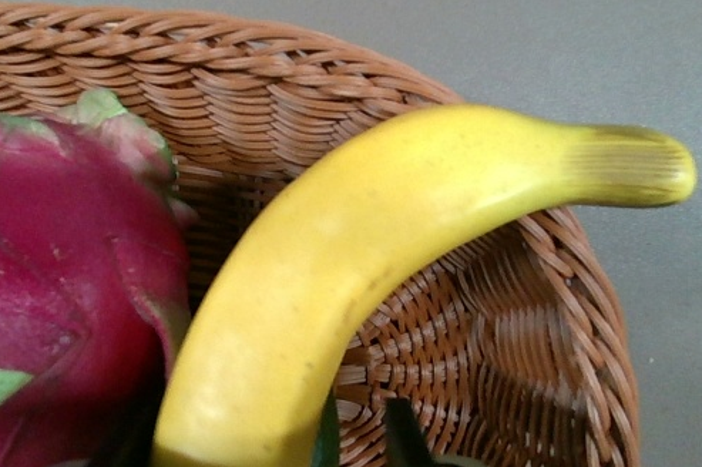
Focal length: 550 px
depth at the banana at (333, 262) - 12.5 cm
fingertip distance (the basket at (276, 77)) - 10.2 cm
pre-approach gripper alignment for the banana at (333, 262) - 1.6 cm to the right; 5.5 cm up
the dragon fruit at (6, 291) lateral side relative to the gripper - Left
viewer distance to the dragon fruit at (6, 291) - 13.0 cm
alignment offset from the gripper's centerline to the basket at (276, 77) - 0.2 cm to the right; 10.2 cm up
